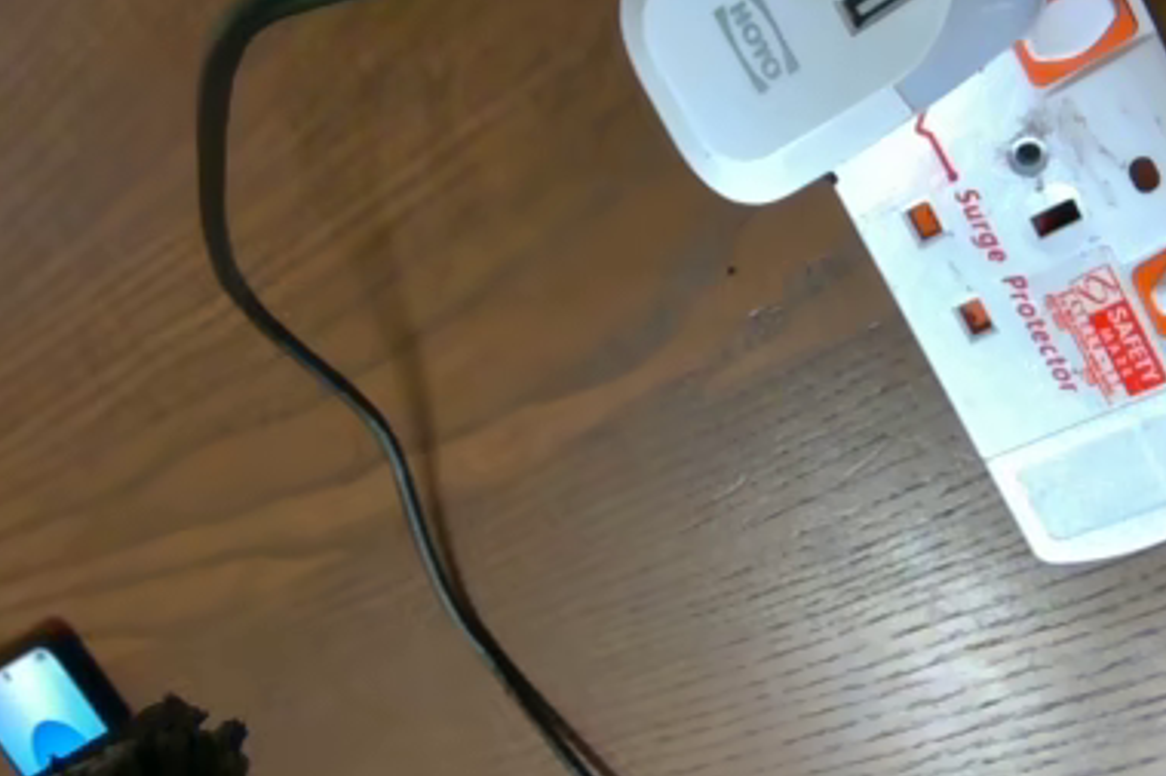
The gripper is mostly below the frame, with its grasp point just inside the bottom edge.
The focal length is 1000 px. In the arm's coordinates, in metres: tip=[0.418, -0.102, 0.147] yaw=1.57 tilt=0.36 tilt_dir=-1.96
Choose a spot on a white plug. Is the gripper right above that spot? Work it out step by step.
White plug: at (790, 72)
Where the gripper would land: (896, 354)
Offset right in the image ≈ -0.014 m
Offset up in the image ≈ 0.064 m
Image right, in the arm's axes = (cos(yaw), sin(yaw)) = (cos(1.57), sin(1.57)) = (0.001, 1.000)
Image up, in the arm's axes = (-sin(yaw), cos(yaw)) = (-1.000, 0.001)
Move = offset right × image right + offset up × image up = -0.014 × (0.001, 1.000) + 0.064 × (-1.000, 0.001) = (-0.064, -0.014) m
Goal = tip + move = (0.418, -0.102) + (-0.064, -0.014) = (0.354, -0.116) m
Length of the move = √((-0.064)² + (-0.014)²) = 0.066 m
Lined up (within 0.02 m)? 0.066 ≥ 0.02, so no
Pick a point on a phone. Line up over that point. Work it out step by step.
Phone: at (47, 703)
Where the gripper would land: (896, 354)
Offset right in the image ≈ -0.315 m
Offset up in the image ≈ -0.168 m
Image right, in the arm's axes = (cos(yaw), sin(yaw)) = (cos(1.57), sin(1.57)) = (0.001, 1.000)
Image up, in the arm's axes = (-sin(yaw), cos(yaw)) = (-1.000, 0.001)
Move = offset right × image right + offset up × image up = -0.315 × (0.001, 1.000) + (-0.168) × (-1.000, 0.001) = (0.168, -0.315) m
Goal = tip + move = (0.418, -0.102) + (0.168, -0.315) = (0.586, -0.417) m
Length of the move = √(0.168² + (-0.315)²) = 0.357 m
Lined up to begin with (within 0.02 m)? 0.357 ≥ 0.02, so no
